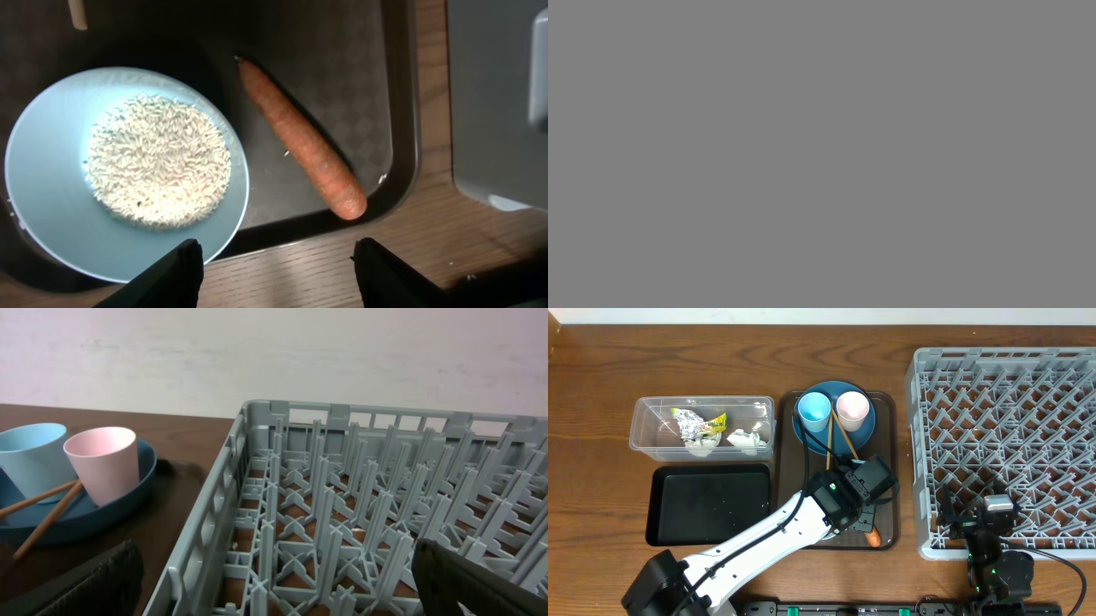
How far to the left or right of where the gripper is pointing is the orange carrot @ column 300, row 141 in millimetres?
Right: 16 millimetres.
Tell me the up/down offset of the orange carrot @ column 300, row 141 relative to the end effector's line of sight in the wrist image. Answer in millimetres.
Up: 3 millimetres.
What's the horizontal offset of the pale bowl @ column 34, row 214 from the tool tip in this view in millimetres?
Left: 126 millimetres.
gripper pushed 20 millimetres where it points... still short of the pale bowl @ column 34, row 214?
Yes.
